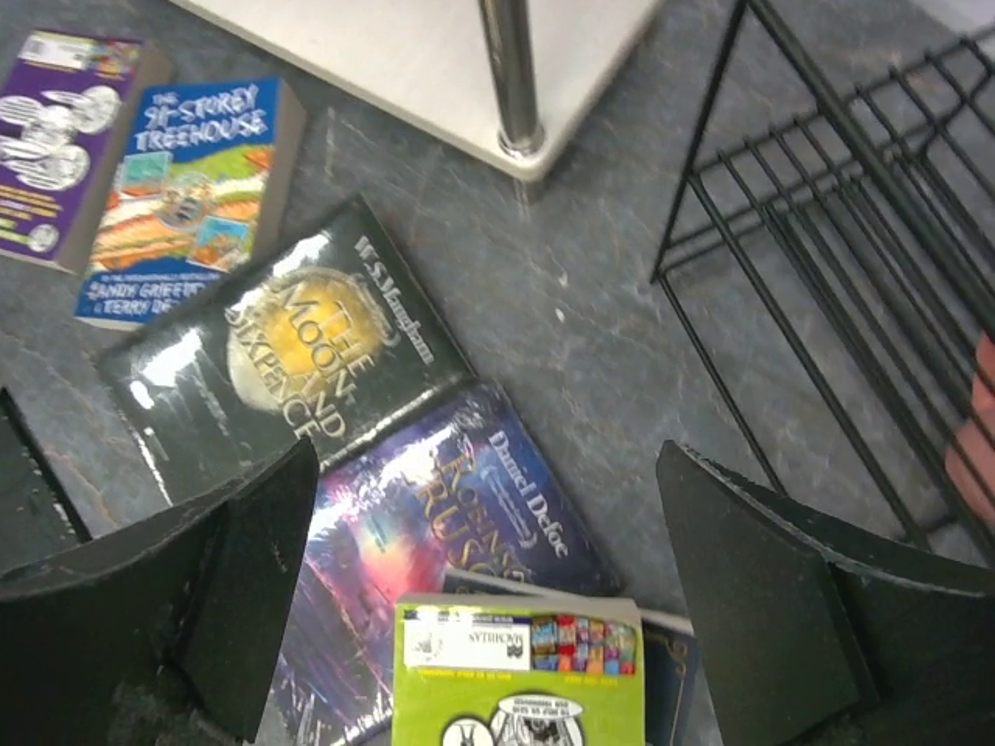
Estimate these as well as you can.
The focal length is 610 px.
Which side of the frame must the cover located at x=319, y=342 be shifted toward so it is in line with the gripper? Right
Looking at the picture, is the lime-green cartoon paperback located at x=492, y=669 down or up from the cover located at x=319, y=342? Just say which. Down
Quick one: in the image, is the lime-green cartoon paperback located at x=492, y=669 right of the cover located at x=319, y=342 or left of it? Right
